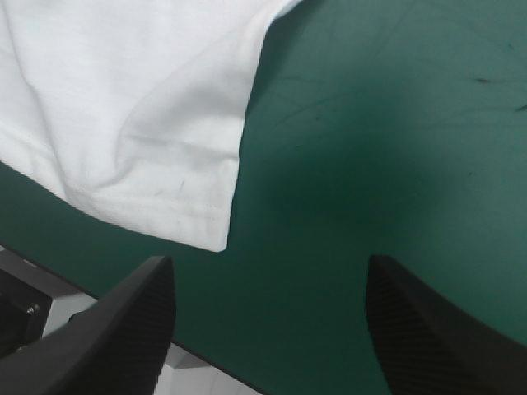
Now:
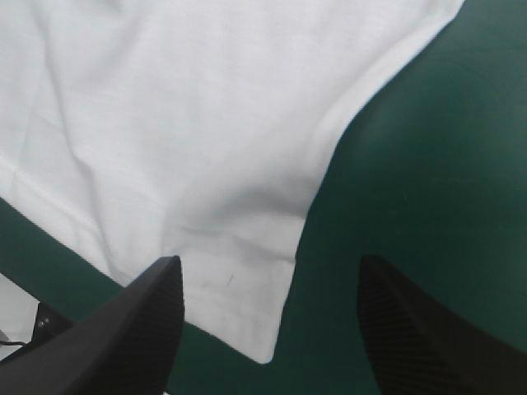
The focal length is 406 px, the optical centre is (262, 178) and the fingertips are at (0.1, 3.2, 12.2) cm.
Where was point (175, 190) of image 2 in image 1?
[126, 107]
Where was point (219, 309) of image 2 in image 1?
[174, 213]
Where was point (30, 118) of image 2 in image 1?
out of view
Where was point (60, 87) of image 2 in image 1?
[8, 13]
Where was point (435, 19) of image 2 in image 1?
out of view
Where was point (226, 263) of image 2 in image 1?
[177, 171]
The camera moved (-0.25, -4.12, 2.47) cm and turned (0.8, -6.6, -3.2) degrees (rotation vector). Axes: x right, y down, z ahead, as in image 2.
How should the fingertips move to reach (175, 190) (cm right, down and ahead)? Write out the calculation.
In image 1: (126, 107)
Lens distortion: small
Without the rotation = (126, 107) rotated by (-0.8, 6.6, 3.2) degrees = (180, 109)
Shift in y = 109 - 190 = -81 px
Pixels from centre = 109 - 178 = -69 px
Depth = (focal length * move down - pixels from centre * move ahead) / shift = (406 * (-4.12) - (-69) * 2.47) / (-81) = (-1672.72 - (-170.43)) / (-81) = -1502.29 / (-81) = 18.5 cm
Right of the camera = (x - centre x) * depth / focal length = (175 - 262) * 18.5 / 406 = -4.0 cm
Down from the camera = (y - centre y) * depth / focal length = (190 - 178) * 18.5 / 406 = 0.5 cm
Offset = (right, down, depth) - fingertips = (-4.0, 0.5, 18.5) - (0.1, 3.2, 12.2) = (-4.1, -2.7, 6.3) cm
Would closing now pinch that exact spot? no
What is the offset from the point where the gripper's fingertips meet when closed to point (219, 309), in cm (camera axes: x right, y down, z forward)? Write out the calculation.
In image 1: (174, 213)
Lens distortion: small
Without the rotation = (174, 213) rotated by (-0.8, 6.6, 3.2) degrees = (220, 214)
Shift in y = 214 - 309 = -95 px
Pixels from centre = 214 - 178 = 36 px
Depth = (focal length * move down - pixels from centre * move ahead) / shift = (406 * (-4.12) - 36 * 2.47) / (-95) = (-1672.72 - 88.92) / (-95) = -1761.64 / (-95) = 18.5 cm
Right of the camera = (x - centre x) * depth / focal length = (219 - 262) * 18.5 / 406 = -2.0 cm
Down from the camera = (y - centre y) * depth / focal length = (309 - 178) * 18.5 / 406 = 6.0 cm
Offset = (right, down, depth) - fingertips = (-2.0, 6.0, 18.5) - (0.1, 3.2, 12.2) = (-2.1, 2.8, 6.3) cm
Would closing now pinch that exact spot? no
